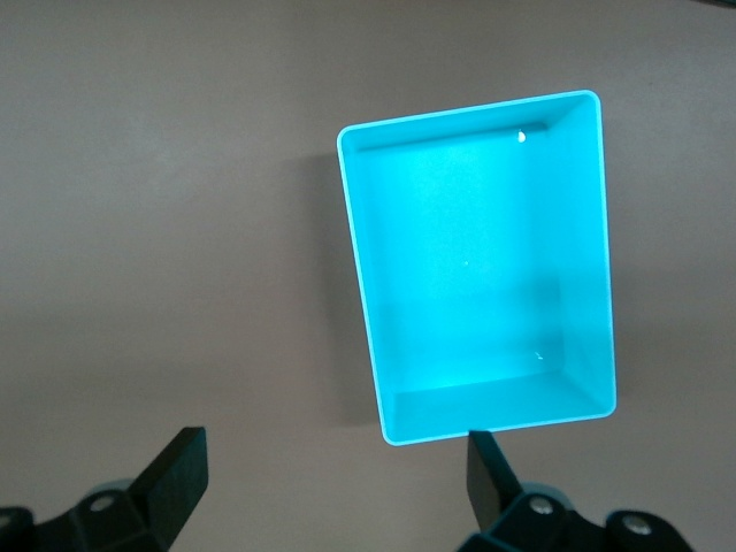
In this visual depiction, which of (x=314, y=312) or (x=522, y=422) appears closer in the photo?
(x=522, y=422)

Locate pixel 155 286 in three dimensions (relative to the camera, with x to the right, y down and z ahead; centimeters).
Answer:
(-25.4, 1.1, 52.2)

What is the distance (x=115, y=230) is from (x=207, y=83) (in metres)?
0.199

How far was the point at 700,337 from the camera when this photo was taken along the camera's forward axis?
52.2 centimetres

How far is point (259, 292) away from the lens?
52.2 centimetres

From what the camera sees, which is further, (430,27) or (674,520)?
(674,520)

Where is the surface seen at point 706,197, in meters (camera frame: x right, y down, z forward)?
(0.379, -0.091, 0.498)

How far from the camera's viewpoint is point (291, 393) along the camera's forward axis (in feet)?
1.772

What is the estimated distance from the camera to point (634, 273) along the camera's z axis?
51.2cm

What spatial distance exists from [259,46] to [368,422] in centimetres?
44.8

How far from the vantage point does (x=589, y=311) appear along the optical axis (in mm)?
449

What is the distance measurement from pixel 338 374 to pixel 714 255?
1.503ft

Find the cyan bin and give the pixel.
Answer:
[362,230]

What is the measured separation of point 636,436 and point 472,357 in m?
0.228

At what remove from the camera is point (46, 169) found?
1.650ft

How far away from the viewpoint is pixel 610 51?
474 mm

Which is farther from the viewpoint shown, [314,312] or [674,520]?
[674,520]

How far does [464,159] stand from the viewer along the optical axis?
495 mm
